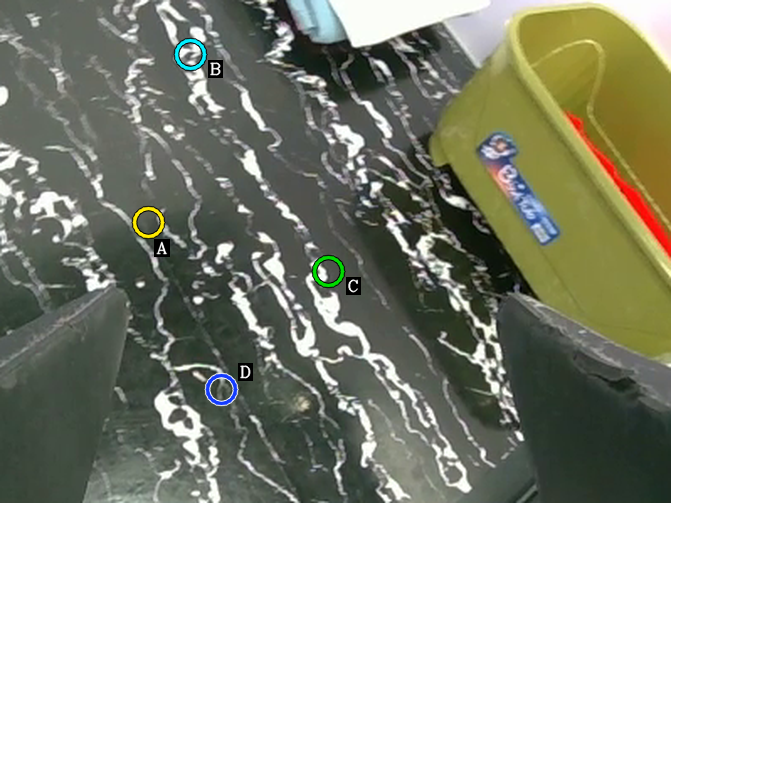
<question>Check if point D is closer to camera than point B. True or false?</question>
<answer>true</answer>
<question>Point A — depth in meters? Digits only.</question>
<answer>0.559</answer>
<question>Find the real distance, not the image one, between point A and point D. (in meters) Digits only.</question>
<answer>0.155</answer>
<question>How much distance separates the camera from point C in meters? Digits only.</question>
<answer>0.617</answer>
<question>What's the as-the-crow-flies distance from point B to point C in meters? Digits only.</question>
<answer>0.266</answer>
